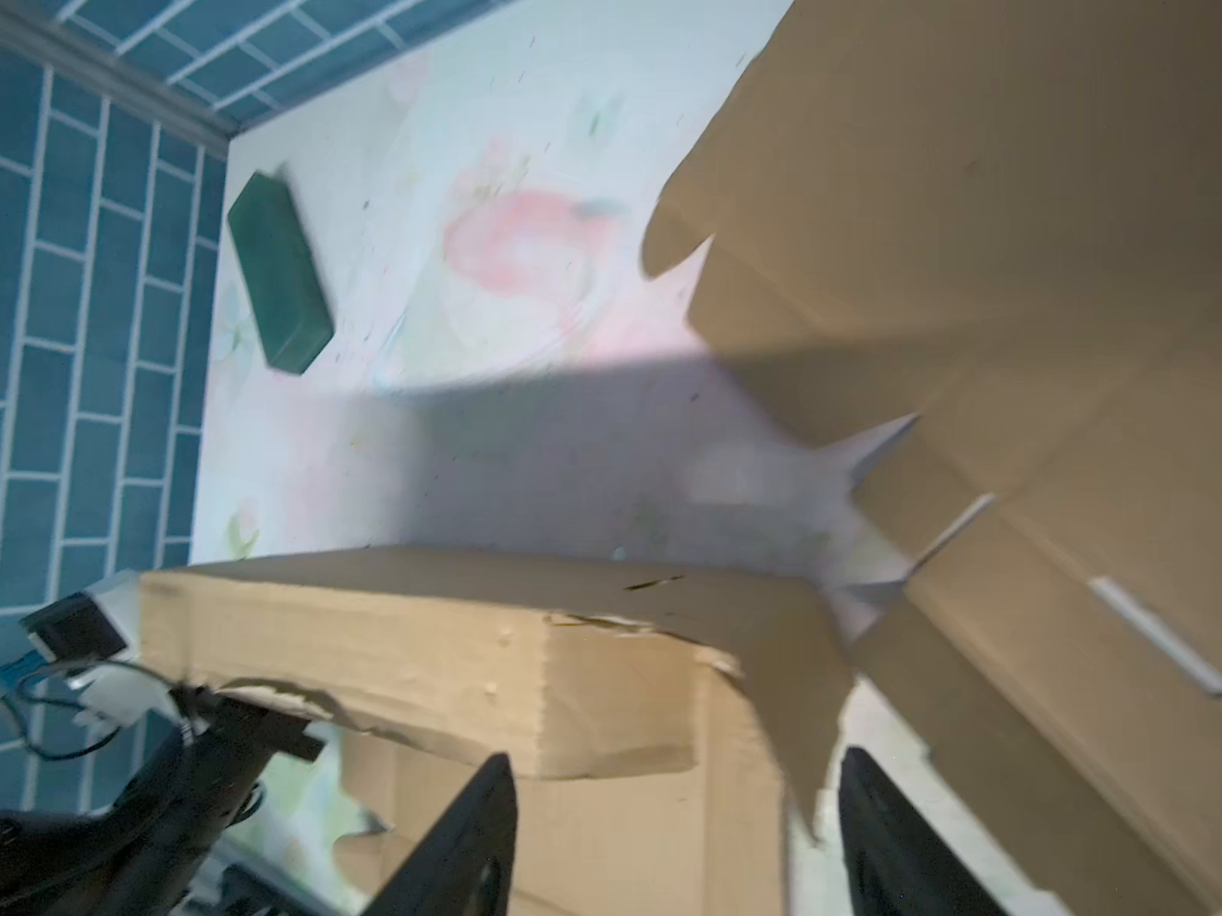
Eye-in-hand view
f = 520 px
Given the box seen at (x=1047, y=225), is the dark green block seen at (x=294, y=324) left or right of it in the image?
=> Left.
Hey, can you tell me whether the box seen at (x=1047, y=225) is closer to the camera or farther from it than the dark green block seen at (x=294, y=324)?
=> Closer.
